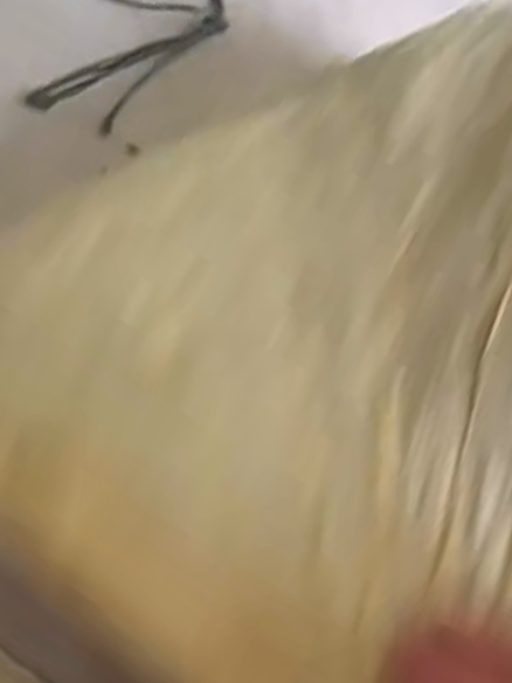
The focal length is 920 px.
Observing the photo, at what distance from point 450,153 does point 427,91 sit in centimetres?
3.4

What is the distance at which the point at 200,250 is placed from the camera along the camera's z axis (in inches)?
16.12

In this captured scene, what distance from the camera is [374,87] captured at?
0.41 metres

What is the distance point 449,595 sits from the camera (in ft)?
1.07

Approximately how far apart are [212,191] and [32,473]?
152 millimetres

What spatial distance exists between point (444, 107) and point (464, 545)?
0.18m

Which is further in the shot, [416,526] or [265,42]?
[265,42]

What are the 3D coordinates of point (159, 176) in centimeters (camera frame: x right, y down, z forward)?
(-4.5, -7.7, 42.4)

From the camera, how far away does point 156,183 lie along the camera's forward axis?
423 millimetres

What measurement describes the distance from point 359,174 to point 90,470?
0.17 meters

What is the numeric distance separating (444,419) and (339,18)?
1.194ft

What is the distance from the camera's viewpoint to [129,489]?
348 millimetres

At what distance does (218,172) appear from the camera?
0.42 m

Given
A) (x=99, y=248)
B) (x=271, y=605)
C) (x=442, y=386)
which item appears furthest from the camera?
(x=99, y=248)

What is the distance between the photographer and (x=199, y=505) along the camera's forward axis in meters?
0.34

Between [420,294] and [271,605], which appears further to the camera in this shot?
[420,294]

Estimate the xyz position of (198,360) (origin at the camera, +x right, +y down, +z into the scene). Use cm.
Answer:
(-2.4, 0.7, 38.3)

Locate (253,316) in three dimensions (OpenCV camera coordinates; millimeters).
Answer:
(-1, -11, 393)

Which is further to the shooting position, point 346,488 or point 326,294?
point 326,294

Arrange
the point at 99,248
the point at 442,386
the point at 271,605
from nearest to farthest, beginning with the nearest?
the point at 271,605, the point at 442,386, the point at 99,248

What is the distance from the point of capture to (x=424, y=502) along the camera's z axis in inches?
13.46

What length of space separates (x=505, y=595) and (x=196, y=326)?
0.15 metres

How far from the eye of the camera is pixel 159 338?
0.39 m
